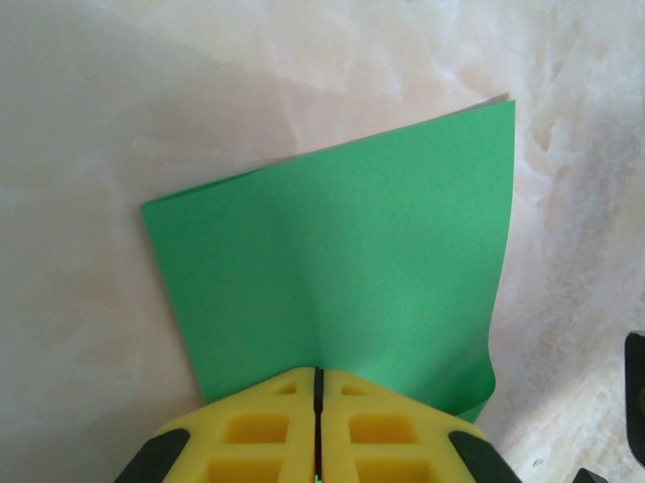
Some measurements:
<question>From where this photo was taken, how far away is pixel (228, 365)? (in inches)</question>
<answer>~3.1 in.</answer>
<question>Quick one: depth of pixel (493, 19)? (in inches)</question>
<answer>~3.6 in.</answer>
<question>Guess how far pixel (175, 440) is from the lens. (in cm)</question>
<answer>~6.1 cm.</answer>
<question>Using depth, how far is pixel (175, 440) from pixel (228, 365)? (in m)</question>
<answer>~0.019 m.</answer>
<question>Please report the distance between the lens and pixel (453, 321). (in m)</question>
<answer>~0.120 m.</answer>
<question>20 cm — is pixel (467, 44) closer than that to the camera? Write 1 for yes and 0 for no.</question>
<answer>1</answer>
